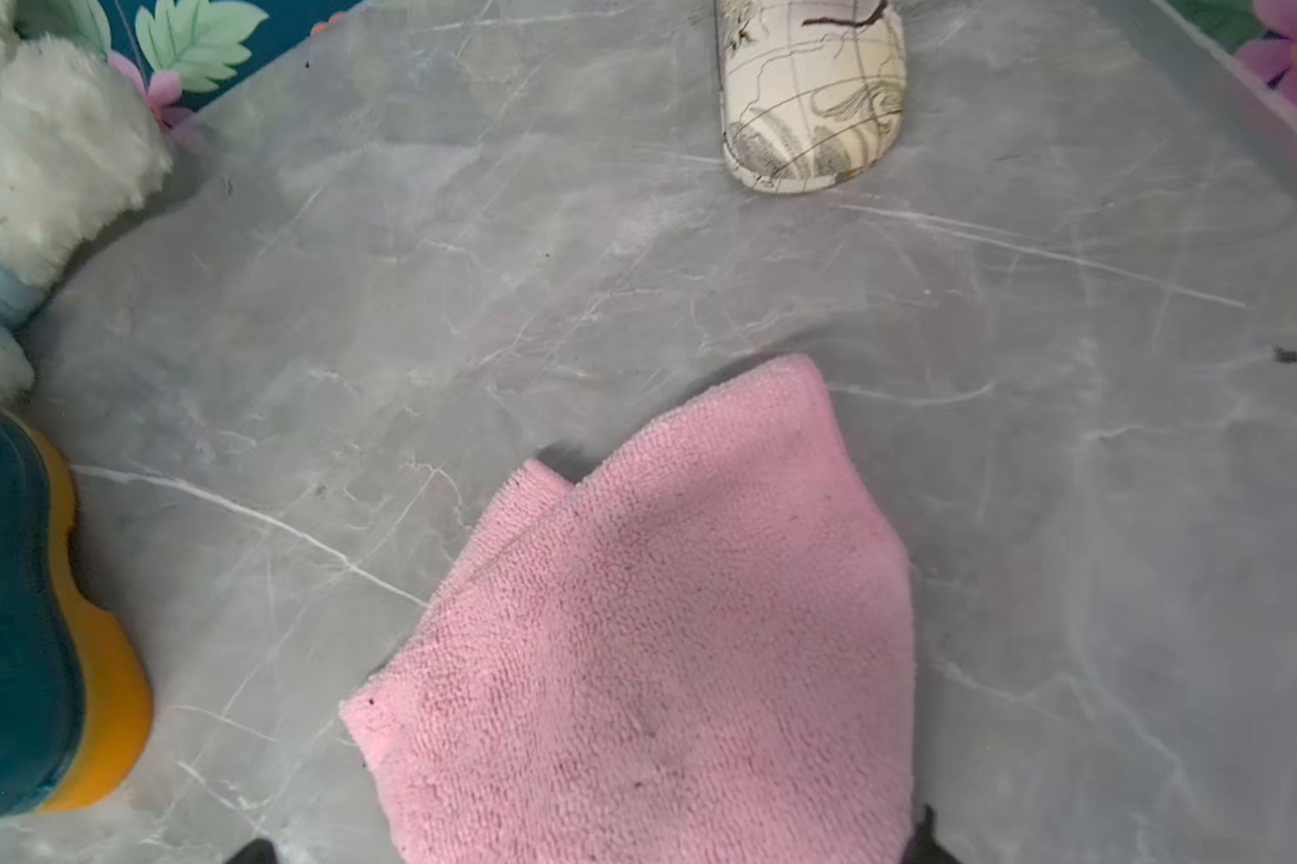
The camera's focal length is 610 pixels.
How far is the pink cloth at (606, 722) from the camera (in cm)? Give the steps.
Real size ≈ 16.7 cm
Edges: (346, 722), (911, 722)
Size in pixels = 911 - 346 = 565 px
Distance = focal length · real size / size in pixels = 610 · 16.7 / 565 = 18.0 cm
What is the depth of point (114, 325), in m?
0.351
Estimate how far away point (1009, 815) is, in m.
0.153
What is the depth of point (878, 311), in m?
0.202
